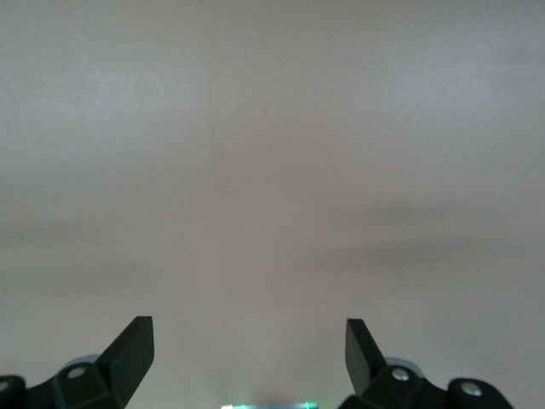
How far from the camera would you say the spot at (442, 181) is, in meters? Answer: 0.567 meters
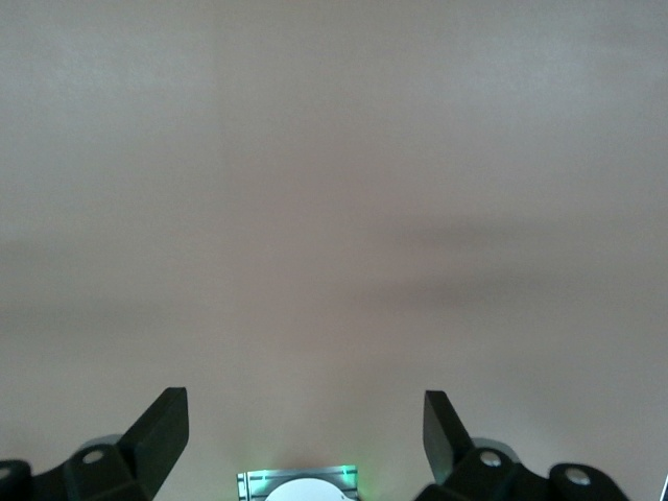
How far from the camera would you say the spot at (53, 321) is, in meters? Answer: 0.551 meters
